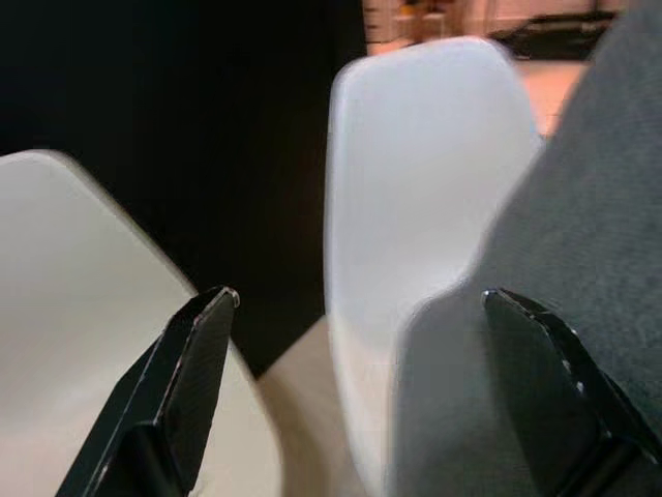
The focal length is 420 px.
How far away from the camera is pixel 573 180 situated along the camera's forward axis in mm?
120

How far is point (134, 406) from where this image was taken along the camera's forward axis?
0.227ft

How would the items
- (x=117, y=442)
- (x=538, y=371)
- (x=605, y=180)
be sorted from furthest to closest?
(x=605, y=180)
(x=538, y=371)
(x=117, y=442)

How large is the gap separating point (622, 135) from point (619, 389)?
0.216 feet

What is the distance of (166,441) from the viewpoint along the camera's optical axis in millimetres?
68

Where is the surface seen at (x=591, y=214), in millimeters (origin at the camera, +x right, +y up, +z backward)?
(68, 9, -109)

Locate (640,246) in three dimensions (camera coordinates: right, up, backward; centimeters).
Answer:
(7.0, 0.0, -9.3)

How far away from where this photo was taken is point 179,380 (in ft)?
0.24

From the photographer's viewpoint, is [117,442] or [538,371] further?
[538,371]

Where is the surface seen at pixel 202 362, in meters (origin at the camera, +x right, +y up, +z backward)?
(-0.026, -0.023, -0.084)

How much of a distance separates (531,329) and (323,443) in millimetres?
821

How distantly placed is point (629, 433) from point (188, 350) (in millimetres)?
76

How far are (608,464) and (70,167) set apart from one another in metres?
0.58

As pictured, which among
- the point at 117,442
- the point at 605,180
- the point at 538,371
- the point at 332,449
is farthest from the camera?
the point at 332,449

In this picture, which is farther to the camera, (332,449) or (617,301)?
(332,449)

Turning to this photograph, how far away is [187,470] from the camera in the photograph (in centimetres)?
7.5

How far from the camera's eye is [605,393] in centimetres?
7.2

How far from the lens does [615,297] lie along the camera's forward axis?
0.10 meters

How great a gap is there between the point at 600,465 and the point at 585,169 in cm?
7.9

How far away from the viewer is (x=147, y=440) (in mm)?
67

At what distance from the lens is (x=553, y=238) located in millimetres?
121

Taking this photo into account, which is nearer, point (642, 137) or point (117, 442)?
point (117, 442)

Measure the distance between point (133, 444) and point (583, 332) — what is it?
0.10 meters
